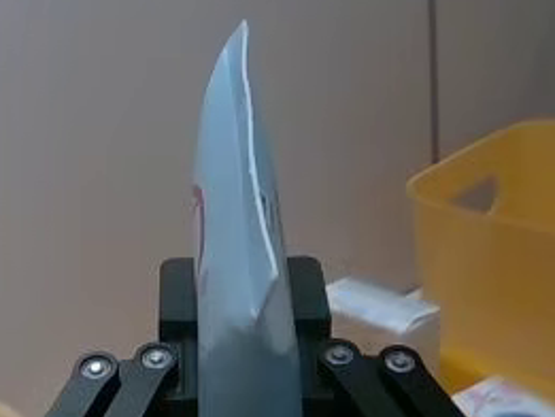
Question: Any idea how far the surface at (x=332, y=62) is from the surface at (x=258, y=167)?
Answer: approximately 0.414 m

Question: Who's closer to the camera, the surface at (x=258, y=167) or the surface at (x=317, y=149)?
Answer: the surface at (x=258, y=167)

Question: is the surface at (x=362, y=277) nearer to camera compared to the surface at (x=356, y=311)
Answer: no

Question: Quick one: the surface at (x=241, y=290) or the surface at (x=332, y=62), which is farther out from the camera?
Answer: the surface at (x=332, y=62)

